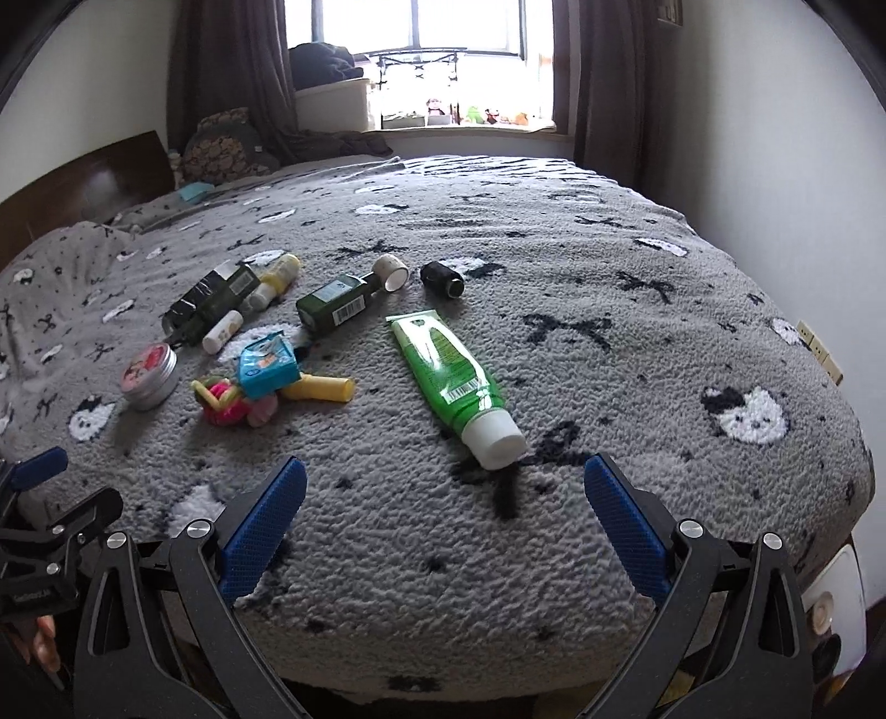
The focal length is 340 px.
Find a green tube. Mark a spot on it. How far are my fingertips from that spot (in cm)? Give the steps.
Where the fingertips would meet: at (444, 457), depth: about 12.9 cm
Green tube: at (459, 390), depth: about 20.3 cm
Ahead = object depth - fingertip depth = 20.3 - 12.9 = 7.4 cm
Right of the fingertips: about 0.9 cm
Down from the fingertips: about -2.0 cm
Distance = sqrt(ahead^2 + right^2 + down^2) = sqrt(7.4^2 + 0.9^2 + (-2.0)^2) = 7.7 cm
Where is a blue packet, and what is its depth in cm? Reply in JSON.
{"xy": [269, 365], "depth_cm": 21.4}
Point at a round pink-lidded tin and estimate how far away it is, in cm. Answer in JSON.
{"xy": [149, 380], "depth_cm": 21.2}
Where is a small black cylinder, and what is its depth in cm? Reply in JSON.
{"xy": [438, 278], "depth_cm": 31.0}
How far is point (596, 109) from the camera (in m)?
1.141
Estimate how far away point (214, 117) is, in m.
1.127
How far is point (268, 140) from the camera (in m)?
1.279
